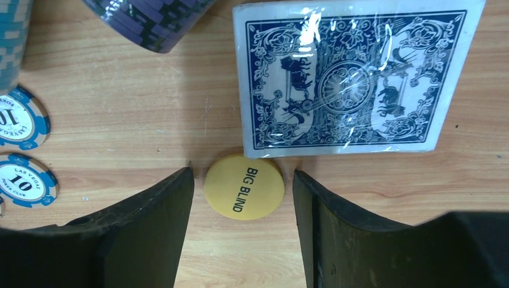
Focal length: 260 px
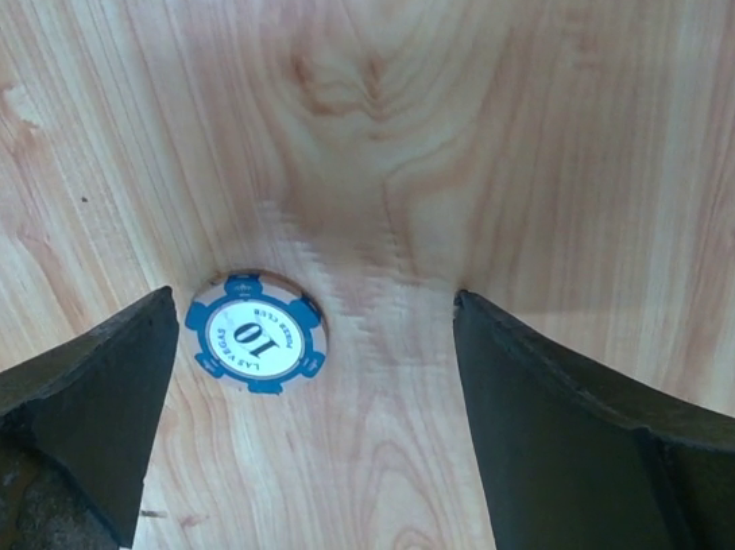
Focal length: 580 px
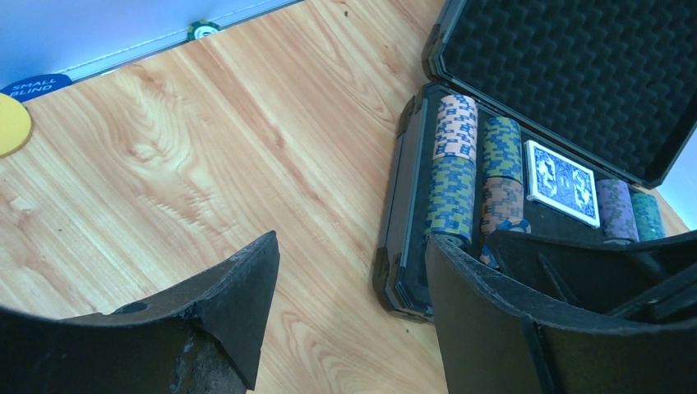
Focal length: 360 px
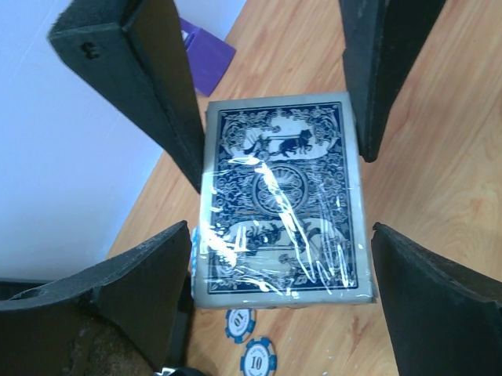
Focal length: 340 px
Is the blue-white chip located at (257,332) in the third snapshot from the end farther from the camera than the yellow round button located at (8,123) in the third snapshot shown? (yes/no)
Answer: No.
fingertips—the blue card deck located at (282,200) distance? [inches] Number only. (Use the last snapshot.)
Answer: 1
